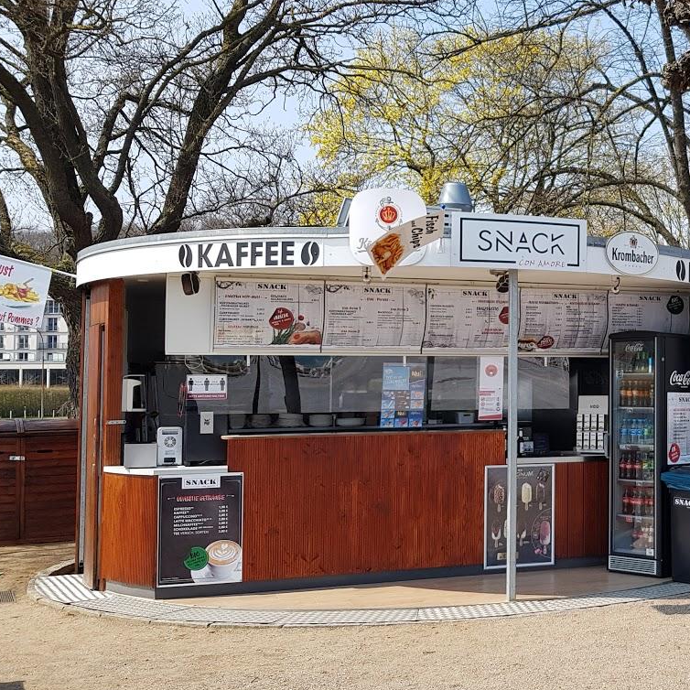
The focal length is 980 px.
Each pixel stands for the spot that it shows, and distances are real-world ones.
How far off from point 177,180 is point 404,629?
31.3 feet

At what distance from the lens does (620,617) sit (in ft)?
23.4

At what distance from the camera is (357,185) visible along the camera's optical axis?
18.3 m

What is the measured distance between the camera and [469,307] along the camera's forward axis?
29.0 ft

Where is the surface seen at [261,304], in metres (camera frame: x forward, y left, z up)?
(8.18, 0.70, 0.34)

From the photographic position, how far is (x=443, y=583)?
8.36m

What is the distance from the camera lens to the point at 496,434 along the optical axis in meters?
8.68

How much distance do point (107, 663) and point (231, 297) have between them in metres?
3.14

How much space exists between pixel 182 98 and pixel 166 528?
9180mm

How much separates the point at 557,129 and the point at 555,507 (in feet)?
28.2

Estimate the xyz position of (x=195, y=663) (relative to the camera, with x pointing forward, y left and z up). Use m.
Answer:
(6.09, 0.93, -1.97)

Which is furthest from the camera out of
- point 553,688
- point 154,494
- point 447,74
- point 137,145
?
point 447,74

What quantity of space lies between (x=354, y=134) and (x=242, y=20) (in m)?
5.24

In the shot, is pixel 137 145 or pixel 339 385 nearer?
pixel 339 385

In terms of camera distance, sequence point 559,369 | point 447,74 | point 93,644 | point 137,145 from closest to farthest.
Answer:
point 93,644, point 559,369, point 137,145, point 447,74

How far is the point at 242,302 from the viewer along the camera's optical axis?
8126 millimetres

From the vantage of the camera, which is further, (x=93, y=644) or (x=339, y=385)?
(x=339, y=385)

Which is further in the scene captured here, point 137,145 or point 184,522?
point 137,145

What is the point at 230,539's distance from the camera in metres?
7.94

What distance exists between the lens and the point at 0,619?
747 centimetres

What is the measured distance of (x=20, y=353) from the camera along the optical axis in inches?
3018

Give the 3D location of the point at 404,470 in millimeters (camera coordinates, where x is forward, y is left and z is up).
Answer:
(8417, -512, -1075)

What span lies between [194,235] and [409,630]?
3406mm
